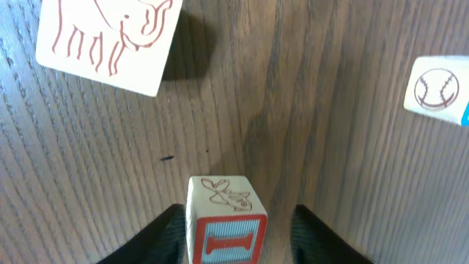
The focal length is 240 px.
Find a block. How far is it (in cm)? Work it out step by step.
Pixel: (437, 92)
Edges: (436, 56), (436, 117)
Size in the image = 117 - 56 = 61 px
Real size ≈ 3.1 cm
Distance from the camera = focal length * real size / size in the image = 240 * 3.1 / 61 = 12.2 cm
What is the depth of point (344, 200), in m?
0.151
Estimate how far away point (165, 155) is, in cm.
10.9
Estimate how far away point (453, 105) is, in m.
0.111
